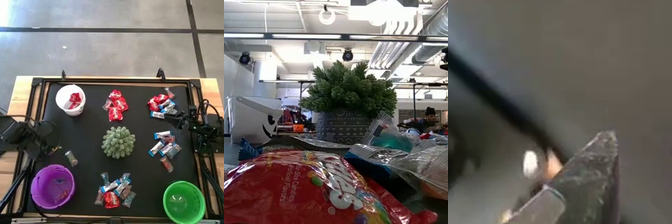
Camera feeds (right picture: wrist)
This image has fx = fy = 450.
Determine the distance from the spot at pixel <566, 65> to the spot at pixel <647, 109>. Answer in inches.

2.2

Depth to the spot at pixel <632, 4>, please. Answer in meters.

0.259

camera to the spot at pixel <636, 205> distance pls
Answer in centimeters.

28.9

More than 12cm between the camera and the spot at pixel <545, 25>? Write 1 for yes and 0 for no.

1

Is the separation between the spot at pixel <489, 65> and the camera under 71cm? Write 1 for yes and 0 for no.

1

